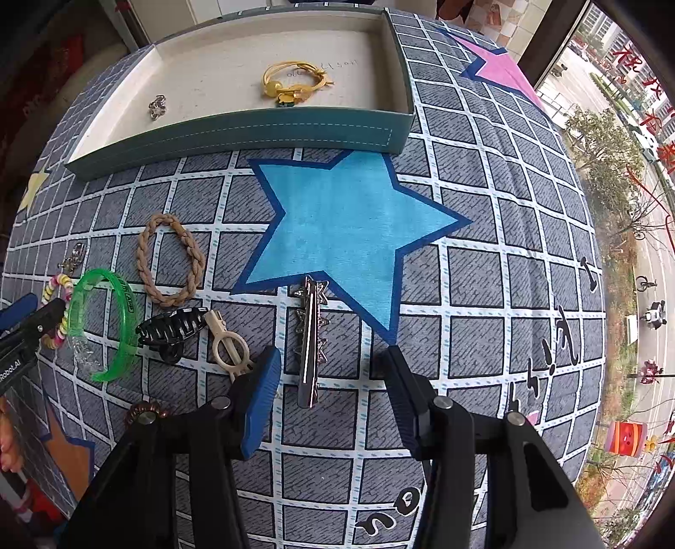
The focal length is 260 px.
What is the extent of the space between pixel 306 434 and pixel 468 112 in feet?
0.828

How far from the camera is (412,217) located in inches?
5.39

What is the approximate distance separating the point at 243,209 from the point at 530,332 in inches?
7.41

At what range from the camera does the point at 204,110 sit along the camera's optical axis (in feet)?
0.496

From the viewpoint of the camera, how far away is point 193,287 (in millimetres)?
125

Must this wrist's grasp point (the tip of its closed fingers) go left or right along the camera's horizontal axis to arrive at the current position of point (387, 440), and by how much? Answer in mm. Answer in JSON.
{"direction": "right", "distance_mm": 28}

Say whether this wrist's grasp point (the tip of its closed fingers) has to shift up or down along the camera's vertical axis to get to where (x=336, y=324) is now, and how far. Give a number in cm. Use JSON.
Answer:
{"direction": "up", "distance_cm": 1.9}

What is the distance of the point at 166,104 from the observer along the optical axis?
0.514 ft

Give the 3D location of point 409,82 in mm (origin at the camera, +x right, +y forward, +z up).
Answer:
(48, 117, 127)

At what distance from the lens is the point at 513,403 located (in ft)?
0.383

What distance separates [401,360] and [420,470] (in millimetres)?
77

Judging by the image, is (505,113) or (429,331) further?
(505,113)

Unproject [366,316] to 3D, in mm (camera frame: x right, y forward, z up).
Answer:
(18, 127, -14)

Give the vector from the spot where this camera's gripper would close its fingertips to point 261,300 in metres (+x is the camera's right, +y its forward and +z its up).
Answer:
(-0.036, 0.000, 0.030)

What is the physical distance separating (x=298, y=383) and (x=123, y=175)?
8.24 inches

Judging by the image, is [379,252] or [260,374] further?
[379,252]

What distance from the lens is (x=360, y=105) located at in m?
0.149

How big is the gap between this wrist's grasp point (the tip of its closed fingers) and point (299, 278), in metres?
0.044

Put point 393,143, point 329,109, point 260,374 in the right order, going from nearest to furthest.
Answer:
1. point 260,374
2. point 329,109
3. point 393,143

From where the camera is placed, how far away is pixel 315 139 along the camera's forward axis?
0.448ft

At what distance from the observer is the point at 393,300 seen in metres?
0.129

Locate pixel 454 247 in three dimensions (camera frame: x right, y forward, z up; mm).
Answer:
(70, 134, 23)

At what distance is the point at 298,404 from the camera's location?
4.68 inches

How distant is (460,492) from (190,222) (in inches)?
6.78

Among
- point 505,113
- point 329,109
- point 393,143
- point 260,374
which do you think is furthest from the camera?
point 505,113

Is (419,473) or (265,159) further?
(265,159)

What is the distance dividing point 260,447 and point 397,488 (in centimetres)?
8.0
